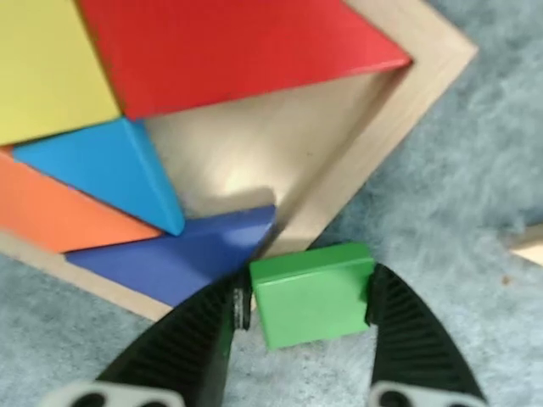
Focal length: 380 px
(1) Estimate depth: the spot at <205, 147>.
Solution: ~10.0 centimeters
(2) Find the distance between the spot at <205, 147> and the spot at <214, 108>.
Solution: ~1.1 centimeters
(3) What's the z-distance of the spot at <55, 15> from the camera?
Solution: ~7.8 centimeters
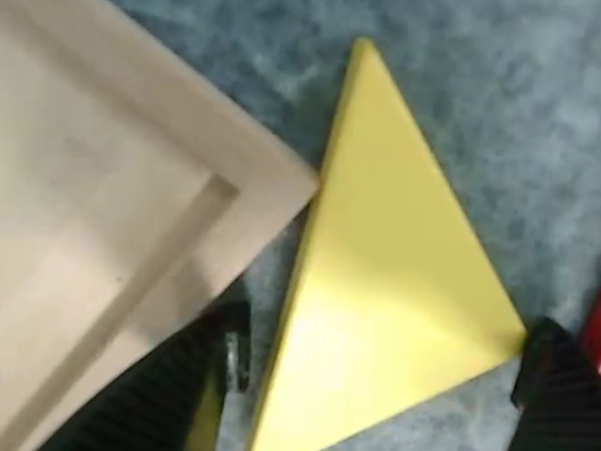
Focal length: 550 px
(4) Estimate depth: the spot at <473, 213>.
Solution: ~10.5 centimeters
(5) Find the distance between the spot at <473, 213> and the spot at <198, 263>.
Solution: ~5.2 centimeters
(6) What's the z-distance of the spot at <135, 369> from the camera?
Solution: ~9.5 centimeters
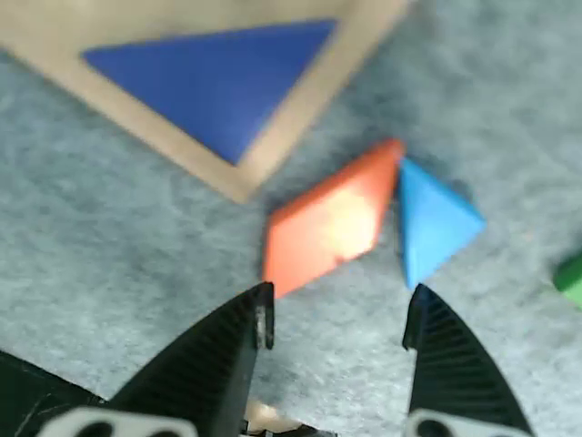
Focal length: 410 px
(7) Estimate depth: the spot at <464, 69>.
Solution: ~11.1 centimeters
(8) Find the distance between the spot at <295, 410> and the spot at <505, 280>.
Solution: ~11.1 centimeters
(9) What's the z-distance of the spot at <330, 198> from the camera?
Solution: ~12.4 centimeters
